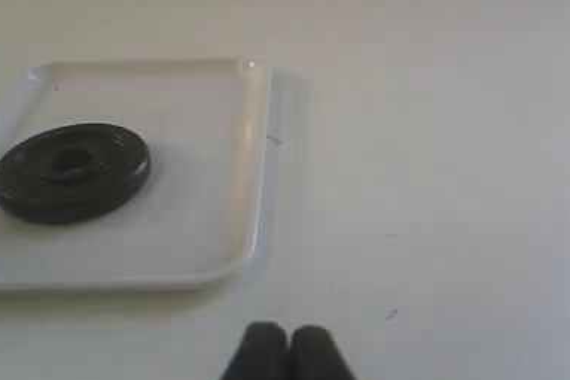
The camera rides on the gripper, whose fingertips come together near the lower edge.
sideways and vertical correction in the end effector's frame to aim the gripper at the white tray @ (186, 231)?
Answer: It's 5.2 centimetres to the left and 9.4 centimetres down.
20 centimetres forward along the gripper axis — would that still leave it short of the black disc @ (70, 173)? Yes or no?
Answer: yes
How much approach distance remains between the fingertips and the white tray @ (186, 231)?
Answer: Still 26.1 centimetres.
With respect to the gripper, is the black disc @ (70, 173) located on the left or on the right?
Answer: Left!
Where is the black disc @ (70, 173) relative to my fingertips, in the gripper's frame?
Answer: The TCP reaches the black disc @ (70, 173) after a tool-frame translation of 12.1 centimetres to the left, 7.3 centimetres down and 29.4 centimetres forward.
